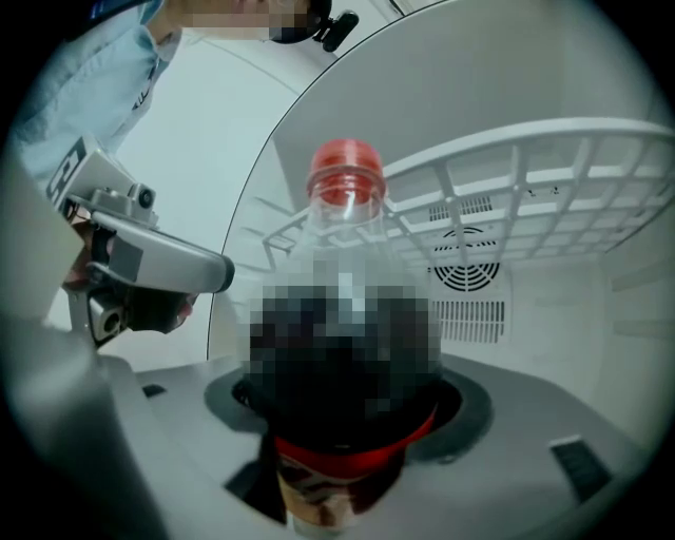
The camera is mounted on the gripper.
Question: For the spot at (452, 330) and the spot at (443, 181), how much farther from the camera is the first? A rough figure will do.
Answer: The spot at (452, 330) sits 104mm further back.

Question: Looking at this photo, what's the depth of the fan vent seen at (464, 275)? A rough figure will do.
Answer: Close to 159mm.

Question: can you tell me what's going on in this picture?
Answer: a gripper's wide-angle camera shows a red-capped bottle of dark drink up close, with the white inside of what looks like a fridge behind it and someone in a light blue top with another device on the left.

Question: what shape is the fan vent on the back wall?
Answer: it's round, made up of rings of curved slots.

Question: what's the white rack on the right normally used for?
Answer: it's normally used for holding things up off the floor of the compartment, like a shelf.

